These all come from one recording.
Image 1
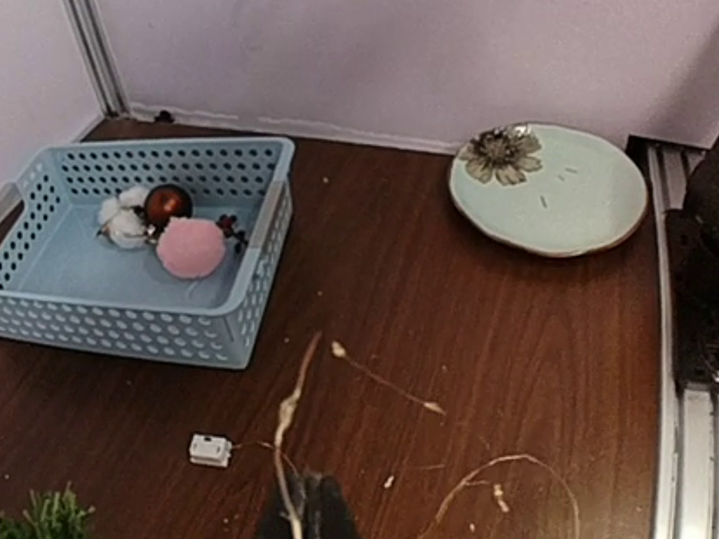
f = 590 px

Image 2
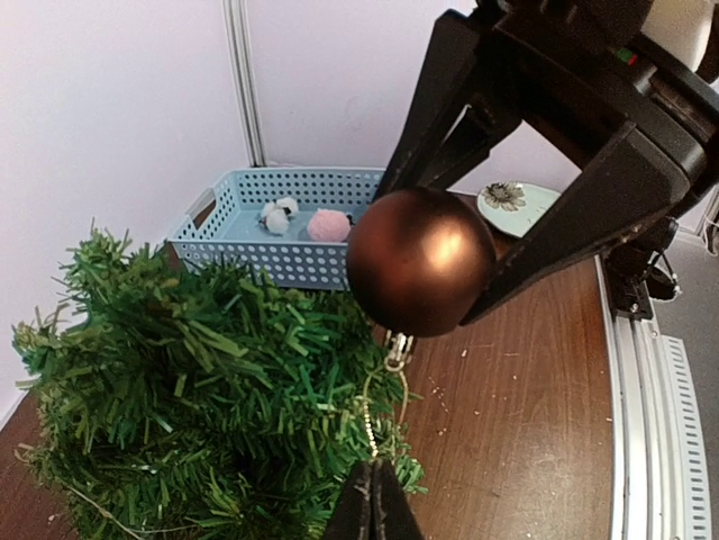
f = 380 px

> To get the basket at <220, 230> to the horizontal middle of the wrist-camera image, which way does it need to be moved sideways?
right
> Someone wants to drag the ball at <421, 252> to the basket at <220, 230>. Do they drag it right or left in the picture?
left
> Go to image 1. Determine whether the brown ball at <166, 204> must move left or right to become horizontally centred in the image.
right
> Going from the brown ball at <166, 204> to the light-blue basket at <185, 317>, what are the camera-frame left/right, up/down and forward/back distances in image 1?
4.9 centimeters to the right; 7.7 centimeters down; 15.5 centimeters back
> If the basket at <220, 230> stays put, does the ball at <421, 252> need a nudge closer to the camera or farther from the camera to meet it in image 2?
farther
